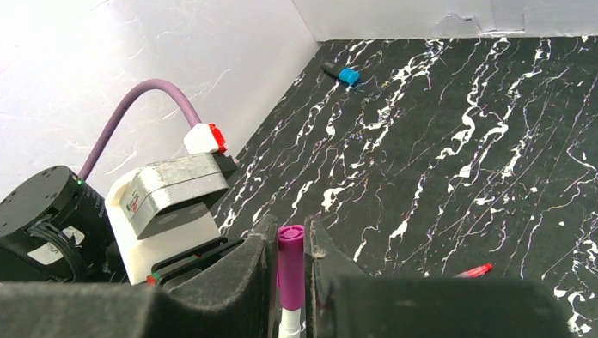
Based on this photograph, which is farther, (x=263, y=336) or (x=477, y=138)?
(x=477, y=138)

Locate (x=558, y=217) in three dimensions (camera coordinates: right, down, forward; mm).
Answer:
(269, 50, 372)

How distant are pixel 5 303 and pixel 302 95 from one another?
729 mm

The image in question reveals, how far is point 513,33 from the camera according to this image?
56.0 cm

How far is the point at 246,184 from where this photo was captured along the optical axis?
66.3cm

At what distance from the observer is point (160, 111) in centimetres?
65.3

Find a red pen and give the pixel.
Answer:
(475, 270)

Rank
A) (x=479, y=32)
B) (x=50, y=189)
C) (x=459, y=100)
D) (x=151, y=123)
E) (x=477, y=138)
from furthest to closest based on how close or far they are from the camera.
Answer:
1. (x=151, y=123)
2. (x=479, y=32)
3. (x=459, y=100)
4. (x=477, y=138)
5. (x=50, y=189)

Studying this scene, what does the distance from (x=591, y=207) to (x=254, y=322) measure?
0.415 m

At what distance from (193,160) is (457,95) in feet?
1.531

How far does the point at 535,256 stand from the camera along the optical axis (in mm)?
362

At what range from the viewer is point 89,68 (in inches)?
22.39

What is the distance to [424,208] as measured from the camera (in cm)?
45.8

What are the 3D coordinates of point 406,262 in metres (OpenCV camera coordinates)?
(0.125, 0.109, 0.426)

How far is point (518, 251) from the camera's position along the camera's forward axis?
1.222 feet

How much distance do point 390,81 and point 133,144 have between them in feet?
1.466

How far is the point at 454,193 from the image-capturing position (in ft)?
1.474

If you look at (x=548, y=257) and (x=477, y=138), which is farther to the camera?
(x=477, y=138)
